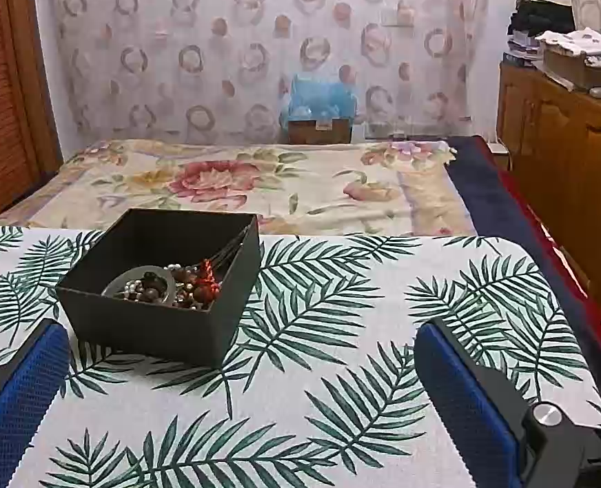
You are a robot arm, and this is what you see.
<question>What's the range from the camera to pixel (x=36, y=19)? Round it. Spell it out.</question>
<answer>one hundred seventy-six centimetres</answer>
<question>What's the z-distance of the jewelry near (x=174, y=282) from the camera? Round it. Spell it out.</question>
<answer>thirty-three centimetres</answer>
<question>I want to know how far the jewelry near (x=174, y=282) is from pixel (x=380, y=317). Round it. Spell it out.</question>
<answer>sixteen centimetres</answer>
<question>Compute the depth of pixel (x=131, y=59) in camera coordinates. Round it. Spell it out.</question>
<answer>one hundred ninety-six centimetres</answer>
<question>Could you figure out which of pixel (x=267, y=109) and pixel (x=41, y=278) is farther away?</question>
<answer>pixel (x=267, y=109)</answer>
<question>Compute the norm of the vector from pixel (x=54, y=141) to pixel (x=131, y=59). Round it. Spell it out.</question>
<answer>sixty-nine centimetres</answer>
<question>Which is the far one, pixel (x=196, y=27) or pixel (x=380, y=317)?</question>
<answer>pixel (x=196, y=27)</answer>
